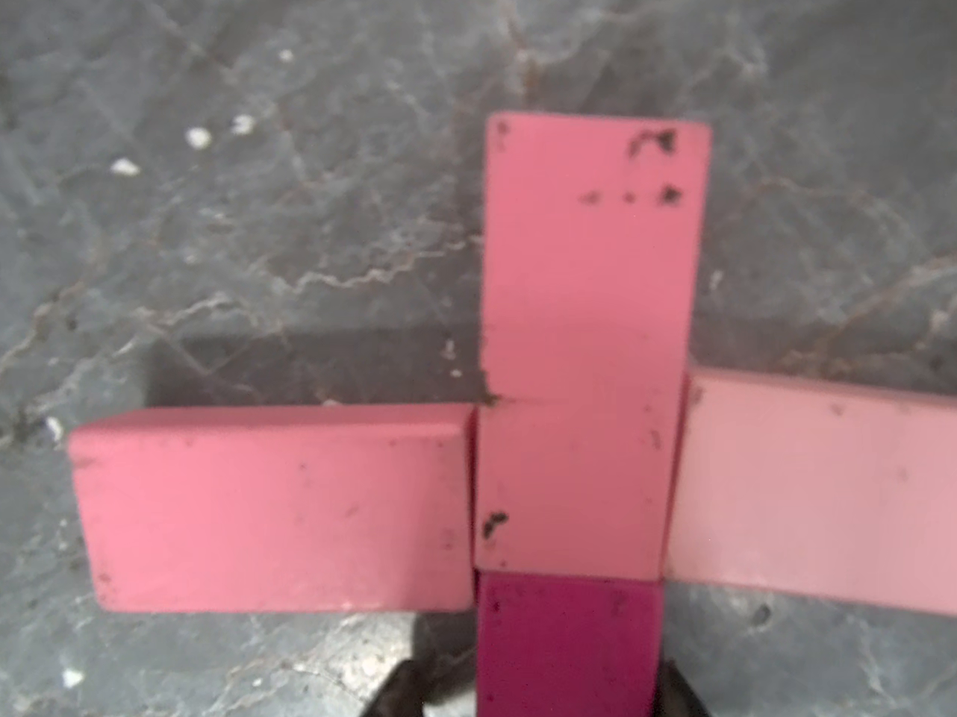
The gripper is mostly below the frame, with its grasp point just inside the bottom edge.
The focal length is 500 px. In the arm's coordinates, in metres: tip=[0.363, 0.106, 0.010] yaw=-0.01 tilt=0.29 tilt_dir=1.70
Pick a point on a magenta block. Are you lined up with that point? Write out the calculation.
Magenta block: pixel (566, 709)
Going straight down, the gripper lands at: (545, 685)
Error right in the image ≈ 0.004 m
Error up in the image ≈ 0.007 m (as if seen from straight overhead; perspective puts the point's pixel below the landing spot)
Image right, in the arm's axes = (cos(yaw), sin(yaw)) = (cos(-0.01), sin(-0.01)) = (1.000, -0.010)
Image up, in the arm's axes = (-sin(yaw), cos(yaw)) = (0.010, 1.000)
Move = error right · image right + error up · image up = 0.004 · (1.000, -0.010) + 0.007 · (0.010, 1.000) = (0.004, 0.007) m
New position = tip + move = (0.363, 0.106) + (0.004, 0.007) = (0.367, 0.113) m
Length of the move = √(0.004² + 0.007²) = 0.008 m
Lined up (within 0.02 m)? 0.008 < 0.02, so yes
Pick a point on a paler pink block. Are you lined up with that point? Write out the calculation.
Paler pink block: pixel (884, 494)
Going straight down, the gripper lands at: (545, 685)
Error right in the image ≈ 0.050 m
Error up in the image ≈ 0.041 m
Image right, in the arm's axes = (cos(yaw), sin(yaw)) = (cos(-0.01), sin(-0.01)) = (1.000, -0.010)
Image up, in the arm's axes = (-sin(yaw), cos(yaw)) = (0.010, 1.000)
Move = error right · image right + error up · image up = 0.050 · (1.000, -0.010) + 0.041 · (0.010, 1.000) = (0.050, 0.041) m
New position = tip + move = (0.363, 0.106) + (0.050, 0.041) = (0.413, 0.147) m
Length of the move = √(0.050² + 0.041²) = 0.065 m
Lined up (within 0.02 m)? 0.065 ≥ 0.02, so no
